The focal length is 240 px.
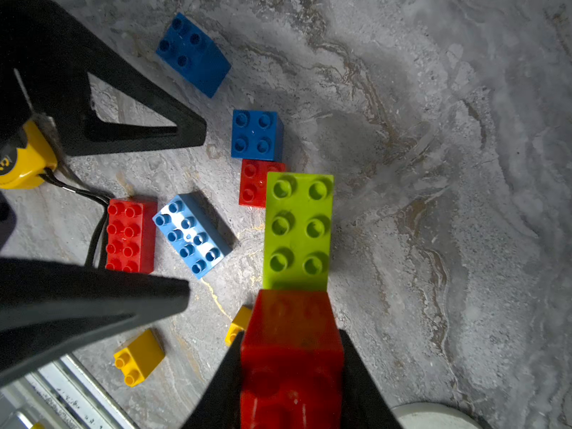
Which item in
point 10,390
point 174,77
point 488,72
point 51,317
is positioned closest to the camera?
point 51,317

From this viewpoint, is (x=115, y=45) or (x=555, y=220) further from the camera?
(x=115, y=45)

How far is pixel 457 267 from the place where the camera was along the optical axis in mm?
197

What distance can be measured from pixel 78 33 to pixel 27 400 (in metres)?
0.35

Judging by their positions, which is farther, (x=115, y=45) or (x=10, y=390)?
(x=10, y=390)

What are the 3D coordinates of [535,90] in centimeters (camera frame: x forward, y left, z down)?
(17.6, -18.9, -8.7)

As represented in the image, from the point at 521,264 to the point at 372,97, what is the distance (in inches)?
6.85

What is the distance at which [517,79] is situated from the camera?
17.6cm

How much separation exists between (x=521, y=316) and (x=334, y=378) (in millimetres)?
218

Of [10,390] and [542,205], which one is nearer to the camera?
[542,205]

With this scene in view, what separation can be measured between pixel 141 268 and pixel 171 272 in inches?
0.98

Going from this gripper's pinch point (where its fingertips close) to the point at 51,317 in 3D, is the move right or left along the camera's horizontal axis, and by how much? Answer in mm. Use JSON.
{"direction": "left", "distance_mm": 61}

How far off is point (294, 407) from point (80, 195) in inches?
10.55

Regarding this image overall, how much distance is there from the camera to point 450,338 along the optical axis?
0.671 ft

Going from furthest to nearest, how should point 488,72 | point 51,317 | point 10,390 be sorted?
point 10,390 → point 488,72 → point 51,317

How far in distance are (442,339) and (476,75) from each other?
7.95 inches

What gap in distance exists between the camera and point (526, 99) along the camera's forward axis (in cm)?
17.7

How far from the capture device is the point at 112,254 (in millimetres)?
215

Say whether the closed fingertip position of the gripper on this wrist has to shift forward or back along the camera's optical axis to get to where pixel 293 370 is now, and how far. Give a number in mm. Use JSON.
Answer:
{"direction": "back", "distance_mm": 21}

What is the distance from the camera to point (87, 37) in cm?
10.7

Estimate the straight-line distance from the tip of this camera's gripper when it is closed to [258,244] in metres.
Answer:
0.13

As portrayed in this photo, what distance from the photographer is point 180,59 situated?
170 millimetres

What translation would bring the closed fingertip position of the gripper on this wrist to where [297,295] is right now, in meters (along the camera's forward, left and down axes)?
(0.012, -0.002, -0.015)

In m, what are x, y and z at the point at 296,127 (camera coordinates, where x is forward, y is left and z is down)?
(0.202, -0.009, -0.069)

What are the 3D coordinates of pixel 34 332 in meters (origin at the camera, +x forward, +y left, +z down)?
(0.077, 0.078, 0.034)

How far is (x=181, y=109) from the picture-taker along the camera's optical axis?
0.416 ft

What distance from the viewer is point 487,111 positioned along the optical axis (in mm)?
181
